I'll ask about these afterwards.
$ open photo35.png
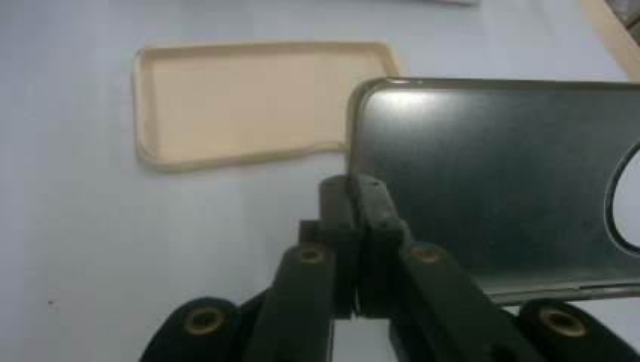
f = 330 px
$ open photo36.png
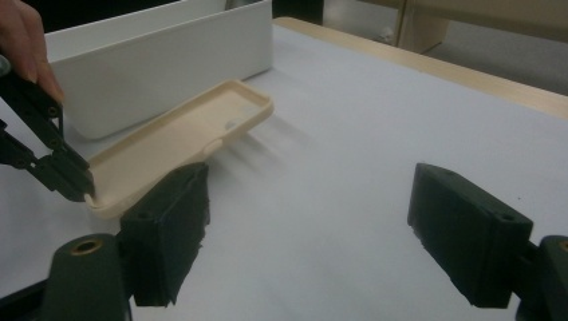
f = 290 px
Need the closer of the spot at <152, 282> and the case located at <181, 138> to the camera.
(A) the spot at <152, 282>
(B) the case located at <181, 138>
A
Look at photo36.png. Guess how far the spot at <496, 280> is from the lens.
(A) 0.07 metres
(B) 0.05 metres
A
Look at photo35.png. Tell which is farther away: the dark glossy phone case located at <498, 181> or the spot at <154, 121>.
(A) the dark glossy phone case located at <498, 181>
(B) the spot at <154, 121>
B
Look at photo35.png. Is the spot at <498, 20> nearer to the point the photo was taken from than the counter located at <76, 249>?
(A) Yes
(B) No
B
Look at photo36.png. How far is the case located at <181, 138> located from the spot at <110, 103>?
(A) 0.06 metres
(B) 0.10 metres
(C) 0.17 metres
B
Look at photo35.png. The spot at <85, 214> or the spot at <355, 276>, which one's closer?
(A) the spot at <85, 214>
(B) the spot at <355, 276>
B
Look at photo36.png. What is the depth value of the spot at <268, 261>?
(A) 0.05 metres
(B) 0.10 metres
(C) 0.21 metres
C
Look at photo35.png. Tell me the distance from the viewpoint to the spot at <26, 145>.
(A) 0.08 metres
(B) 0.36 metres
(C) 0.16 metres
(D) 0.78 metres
C
